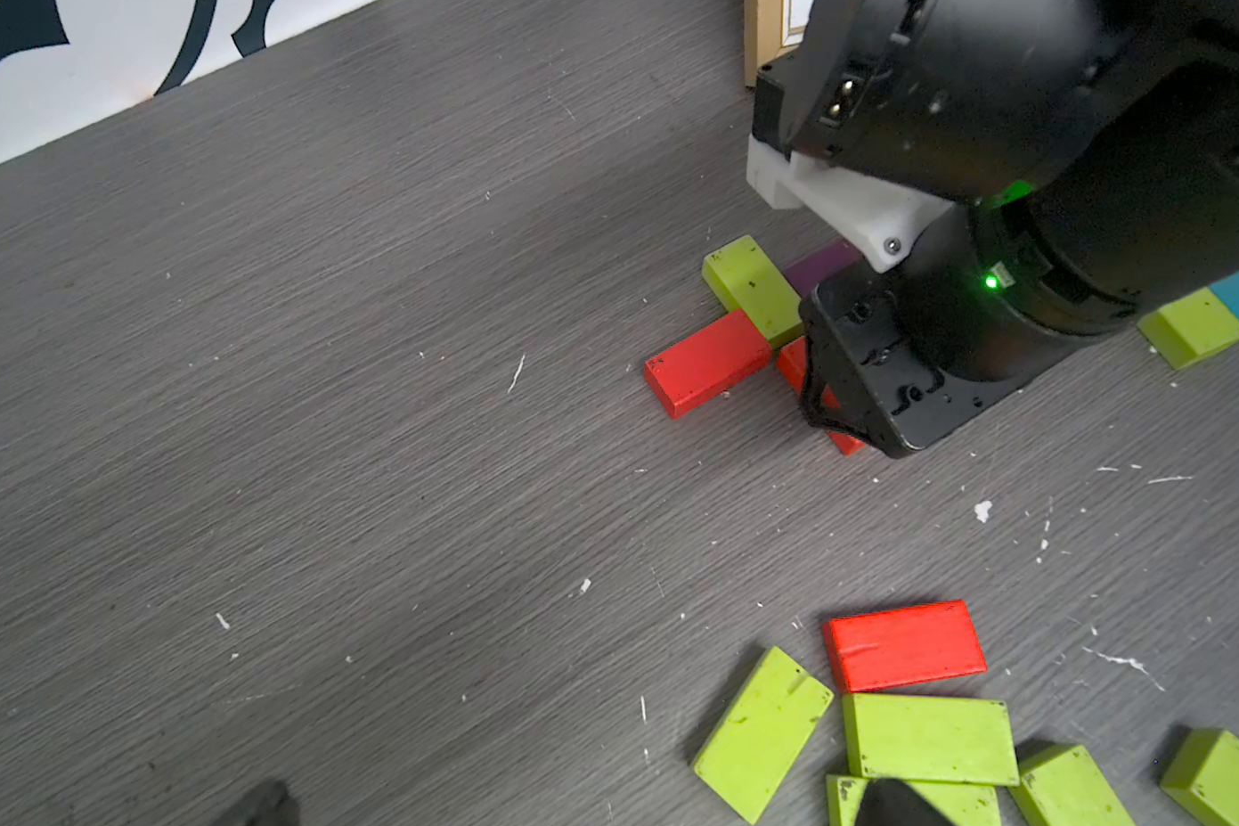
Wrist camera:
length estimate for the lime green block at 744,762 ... 0.06 m
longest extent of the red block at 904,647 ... 0.06 m
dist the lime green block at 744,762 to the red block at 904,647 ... 0.08 m
